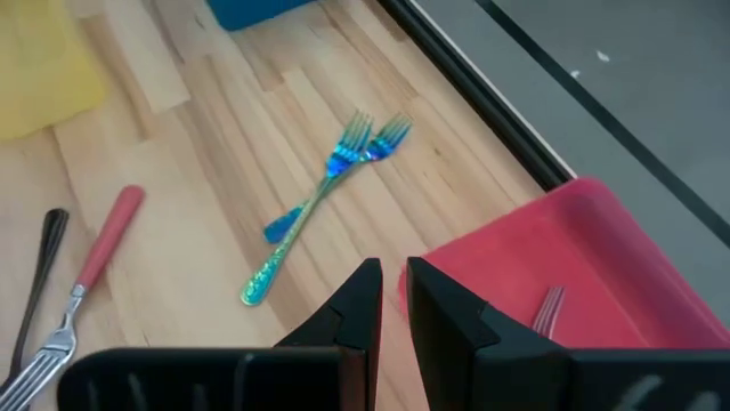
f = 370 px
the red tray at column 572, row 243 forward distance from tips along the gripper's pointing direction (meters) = 0.21
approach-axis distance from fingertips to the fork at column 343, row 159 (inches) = 10
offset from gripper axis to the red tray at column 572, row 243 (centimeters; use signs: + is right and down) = (18, 9)
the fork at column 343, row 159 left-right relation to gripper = left
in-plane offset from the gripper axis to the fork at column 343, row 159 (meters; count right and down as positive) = (-0.03, 0.03)
